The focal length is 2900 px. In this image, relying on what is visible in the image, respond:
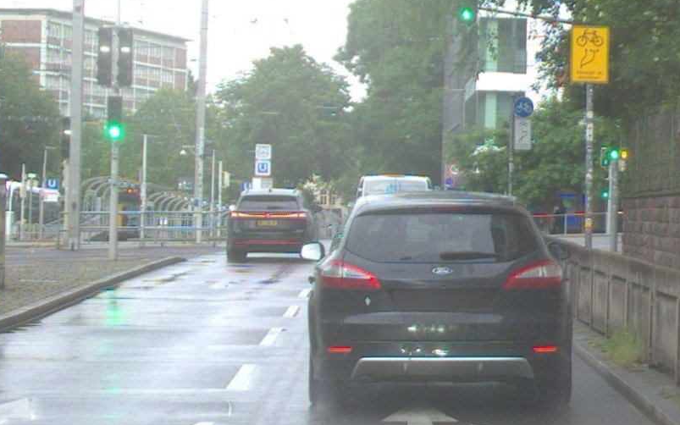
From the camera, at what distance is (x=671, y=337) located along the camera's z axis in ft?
74.9

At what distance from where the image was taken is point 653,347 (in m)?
22.9

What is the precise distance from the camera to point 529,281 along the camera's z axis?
1869 cm

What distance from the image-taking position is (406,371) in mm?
18749

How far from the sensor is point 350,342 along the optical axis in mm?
18843

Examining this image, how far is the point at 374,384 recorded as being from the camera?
1873cm

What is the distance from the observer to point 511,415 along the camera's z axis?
18903mm

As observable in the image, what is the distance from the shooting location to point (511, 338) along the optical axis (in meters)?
18.7

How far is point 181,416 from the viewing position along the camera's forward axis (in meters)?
18.5
